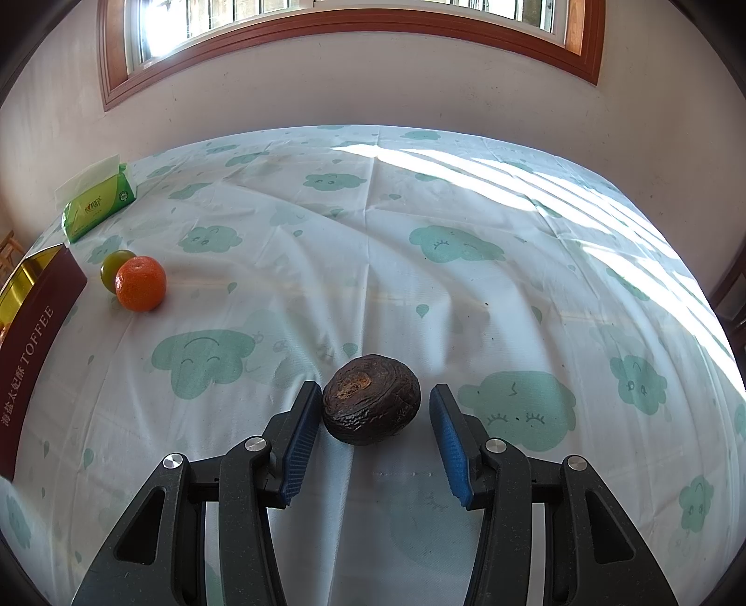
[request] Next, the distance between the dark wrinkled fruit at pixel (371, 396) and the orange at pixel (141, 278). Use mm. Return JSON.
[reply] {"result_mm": 164}
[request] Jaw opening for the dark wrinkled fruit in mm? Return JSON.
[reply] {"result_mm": 38}
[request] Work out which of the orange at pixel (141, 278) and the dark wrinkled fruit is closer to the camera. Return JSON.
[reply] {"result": "dark wrinkled fruit"}
